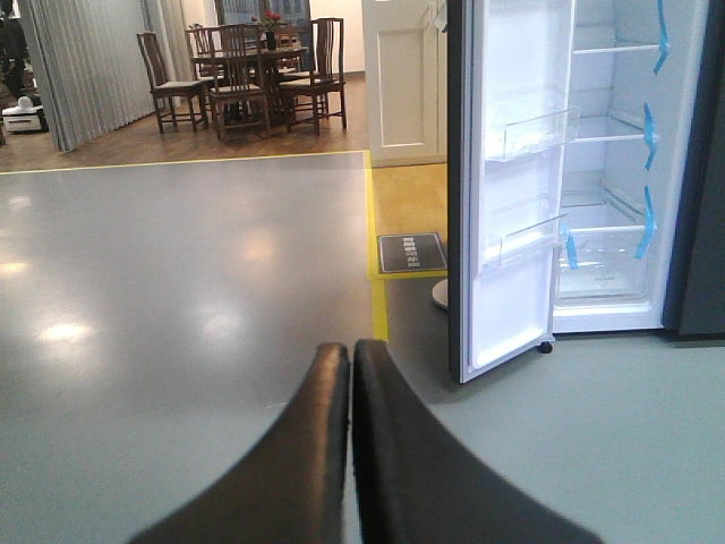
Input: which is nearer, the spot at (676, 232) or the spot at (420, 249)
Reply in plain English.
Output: Comparing the spot at (676, 232) with the spot at (420, 249), the nearer to the camera is the spot at (676, 232).
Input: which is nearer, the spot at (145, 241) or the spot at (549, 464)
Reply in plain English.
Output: Comparing the spot at (145, 241) with the spot at (549, 464), the nearer to the camera is the spot at (549, 464).
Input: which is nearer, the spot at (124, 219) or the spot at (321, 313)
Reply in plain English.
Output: Comparing the spot at (124, 219) with the spot at (321, 313), the nearer to the camera is the spot at (321, 313).
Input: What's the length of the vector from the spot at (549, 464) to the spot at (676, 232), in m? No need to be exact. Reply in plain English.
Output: The spot at (549, 464) and the spot at (676, 232) are 0.8 m apart.
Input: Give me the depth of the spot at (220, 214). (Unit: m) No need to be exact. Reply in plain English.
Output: In camera coordinates, the spot at (220, 214) has a depth of 3.3 m.
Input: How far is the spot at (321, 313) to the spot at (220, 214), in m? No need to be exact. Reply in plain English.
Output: The spot at (220, 214) lies at a distance from the spot at (321, 313) of about 1.4 m.
